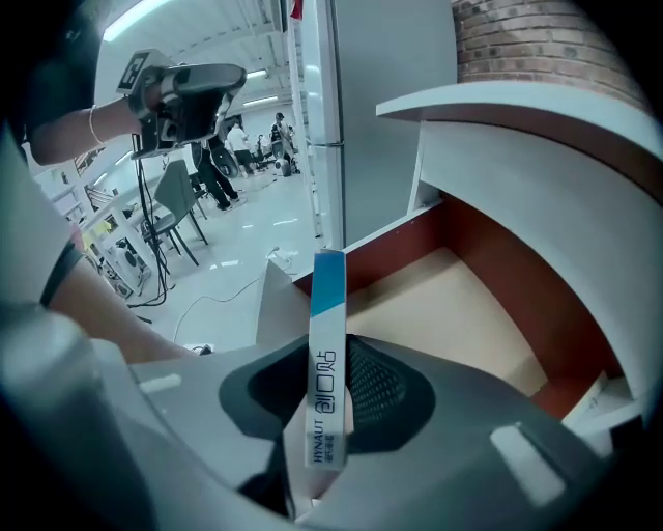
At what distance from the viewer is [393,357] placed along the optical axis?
0.219 ft

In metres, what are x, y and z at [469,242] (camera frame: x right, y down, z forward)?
(0.195, -0.023, 0.179)

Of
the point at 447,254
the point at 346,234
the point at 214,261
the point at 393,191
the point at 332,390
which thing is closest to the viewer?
the point at 332,390

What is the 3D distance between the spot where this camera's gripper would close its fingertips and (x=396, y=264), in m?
0.19

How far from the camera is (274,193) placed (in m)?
2.38

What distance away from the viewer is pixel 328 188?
0.55 meters

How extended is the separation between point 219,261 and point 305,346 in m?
1.43

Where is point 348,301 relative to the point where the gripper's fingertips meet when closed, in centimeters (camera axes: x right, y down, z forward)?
(3.8, 2.8, 18.1)

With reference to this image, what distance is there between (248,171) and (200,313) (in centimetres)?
437.9

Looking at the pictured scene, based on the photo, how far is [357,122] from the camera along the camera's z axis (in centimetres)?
40.4

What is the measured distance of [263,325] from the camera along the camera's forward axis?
0.15m

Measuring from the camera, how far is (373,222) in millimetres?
674

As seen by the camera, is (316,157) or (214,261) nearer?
(316,157)

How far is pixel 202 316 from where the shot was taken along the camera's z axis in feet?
2.57

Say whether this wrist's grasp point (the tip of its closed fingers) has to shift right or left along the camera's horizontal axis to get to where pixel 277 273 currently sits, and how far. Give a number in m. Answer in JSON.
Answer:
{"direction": "left", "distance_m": 0.074}

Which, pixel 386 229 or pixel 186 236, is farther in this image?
pixel 186 236

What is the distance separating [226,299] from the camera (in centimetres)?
88.2

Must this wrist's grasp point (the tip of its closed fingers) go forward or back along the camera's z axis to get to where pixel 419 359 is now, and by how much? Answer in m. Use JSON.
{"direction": "back", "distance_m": 0.045}

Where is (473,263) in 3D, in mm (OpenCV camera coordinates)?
(210, 8, 184)

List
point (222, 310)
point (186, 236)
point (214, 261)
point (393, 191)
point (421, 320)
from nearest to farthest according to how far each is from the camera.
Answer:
point (421, 320), point (393, 191), point (222, 310), point (214, 261), point (186, 236)

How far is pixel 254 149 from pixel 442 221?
19.037ft

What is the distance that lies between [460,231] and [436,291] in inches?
3.81

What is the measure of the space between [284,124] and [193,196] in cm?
345.7

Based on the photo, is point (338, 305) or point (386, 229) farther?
point (386, 229)

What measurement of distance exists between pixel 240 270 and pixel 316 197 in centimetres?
76.9

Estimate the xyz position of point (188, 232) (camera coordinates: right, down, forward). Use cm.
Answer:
(-191.1, -33.8, 162.9)

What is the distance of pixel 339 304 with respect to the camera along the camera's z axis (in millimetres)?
97
